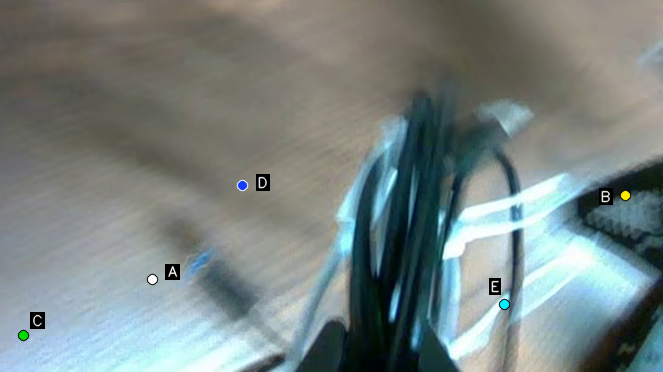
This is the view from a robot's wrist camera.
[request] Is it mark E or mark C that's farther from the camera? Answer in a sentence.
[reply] Mark E is deeper.
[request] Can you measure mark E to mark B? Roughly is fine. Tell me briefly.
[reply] Somewhere around 149 mm.
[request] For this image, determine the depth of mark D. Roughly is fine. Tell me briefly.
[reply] Approximately 280 mm.
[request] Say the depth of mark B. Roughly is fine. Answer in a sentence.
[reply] It's about 249 mm away.
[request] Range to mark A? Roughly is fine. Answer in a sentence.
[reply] I'd estimate 252 mm.
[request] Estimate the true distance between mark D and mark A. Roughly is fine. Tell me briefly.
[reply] 67 mm or so.
